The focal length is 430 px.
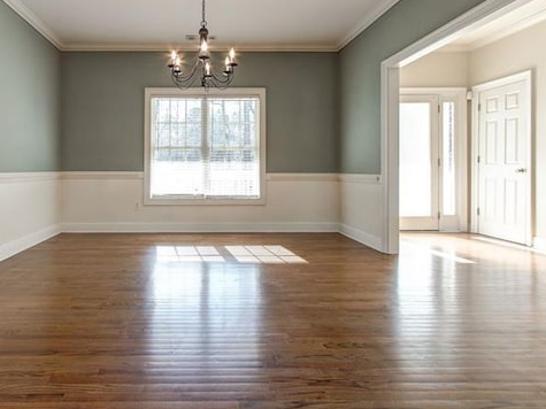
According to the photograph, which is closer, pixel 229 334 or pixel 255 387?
pixel 255 387

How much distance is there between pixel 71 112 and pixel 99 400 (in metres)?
5.45

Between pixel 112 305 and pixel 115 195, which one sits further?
pixel 115 195

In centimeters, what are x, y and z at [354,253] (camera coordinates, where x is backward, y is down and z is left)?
(-498, 55, -92)

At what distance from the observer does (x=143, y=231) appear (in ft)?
20.8

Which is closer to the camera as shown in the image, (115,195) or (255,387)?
(255,387)

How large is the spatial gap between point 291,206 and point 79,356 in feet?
15.8

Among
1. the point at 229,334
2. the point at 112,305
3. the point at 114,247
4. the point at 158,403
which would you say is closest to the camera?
the point at 158,403

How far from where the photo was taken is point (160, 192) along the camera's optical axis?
6384 mm

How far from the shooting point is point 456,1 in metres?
3.51

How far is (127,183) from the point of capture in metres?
6.29

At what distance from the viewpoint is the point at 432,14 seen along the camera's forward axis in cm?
387

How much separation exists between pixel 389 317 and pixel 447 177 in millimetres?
4615

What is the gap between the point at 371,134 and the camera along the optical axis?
17.6 ft

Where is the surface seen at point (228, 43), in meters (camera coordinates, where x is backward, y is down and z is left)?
(-6.10, -2.36, 0.66)

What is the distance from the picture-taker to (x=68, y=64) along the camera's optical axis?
19.9 feet

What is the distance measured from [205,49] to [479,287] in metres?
3.03

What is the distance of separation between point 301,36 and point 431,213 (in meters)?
3.34

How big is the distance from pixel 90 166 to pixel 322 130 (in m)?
3.58

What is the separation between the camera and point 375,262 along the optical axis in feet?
14.7

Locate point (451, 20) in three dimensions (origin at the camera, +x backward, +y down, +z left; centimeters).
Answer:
(-358, -151, -145)

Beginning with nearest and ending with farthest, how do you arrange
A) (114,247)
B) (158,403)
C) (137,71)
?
(158,403) < (114,247) < (137,71)

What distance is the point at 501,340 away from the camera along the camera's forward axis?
2458mm
